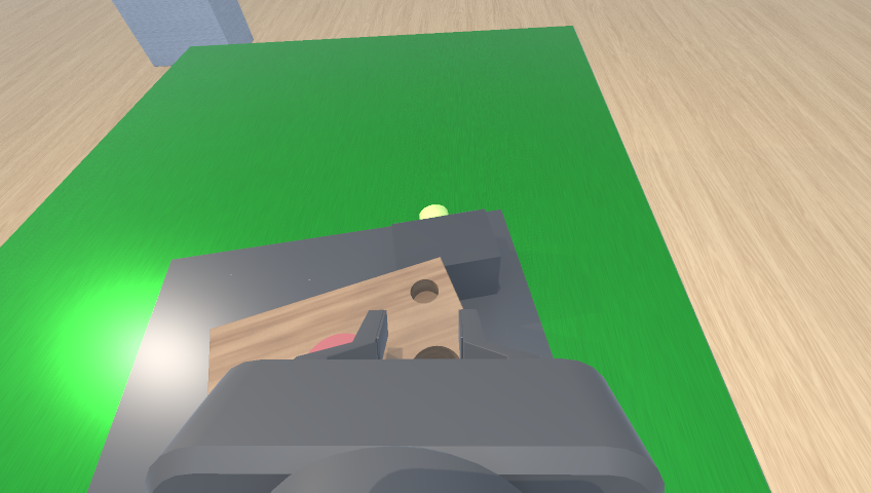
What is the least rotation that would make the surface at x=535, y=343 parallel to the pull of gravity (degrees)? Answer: ~90°
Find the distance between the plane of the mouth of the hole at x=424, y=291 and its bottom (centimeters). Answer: ~1.4 centimeters
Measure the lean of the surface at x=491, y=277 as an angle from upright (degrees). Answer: ~0°
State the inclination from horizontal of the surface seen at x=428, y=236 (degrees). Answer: ~0°
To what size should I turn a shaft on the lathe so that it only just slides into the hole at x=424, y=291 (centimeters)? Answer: ~1.7 centimeters
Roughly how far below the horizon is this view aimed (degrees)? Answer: ~51°
